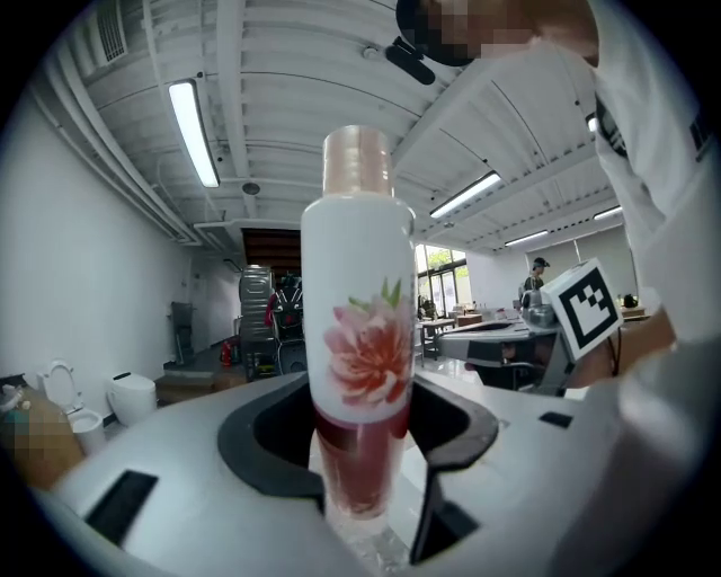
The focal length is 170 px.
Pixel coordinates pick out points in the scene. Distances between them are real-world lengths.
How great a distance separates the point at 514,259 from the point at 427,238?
384.9 cm

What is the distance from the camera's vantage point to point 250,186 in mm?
1593

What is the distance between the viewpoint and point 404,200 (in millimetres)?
2816

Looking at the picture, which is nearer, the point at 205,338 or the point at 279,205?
the point at 279,205

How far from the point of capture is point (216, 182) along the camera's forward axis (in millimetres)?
1380

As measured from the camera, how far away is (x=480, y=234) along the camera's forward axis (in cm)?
438.2

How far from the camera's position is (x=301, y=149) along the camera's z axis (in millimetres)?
1591

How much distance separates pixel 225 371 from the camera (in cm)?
228.6

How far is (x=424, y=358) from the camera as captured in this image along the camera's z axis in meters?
3.65

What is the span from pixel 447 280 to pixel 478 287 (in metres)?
1.26

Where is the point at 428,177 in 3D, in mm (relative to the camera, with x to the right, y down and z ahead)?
(1050, -1729, 2208)

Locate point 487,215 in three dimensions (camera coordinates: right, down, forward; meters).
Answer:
(2.991, -1.764, 3.255)

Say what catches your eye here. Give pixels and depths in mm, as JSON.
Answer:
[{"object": "bottle", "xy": [356, 326], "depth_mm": 58}]

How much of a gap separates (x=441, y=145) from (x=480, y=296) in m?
5.87

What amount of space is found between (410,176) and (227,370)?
434.1 centimetres

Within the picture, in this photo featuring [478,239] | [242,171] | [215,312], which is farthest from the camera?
[478,239]

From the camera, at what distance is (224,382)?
6.745 ft

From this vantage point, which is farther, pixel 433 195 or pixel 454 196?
pixel 433 195
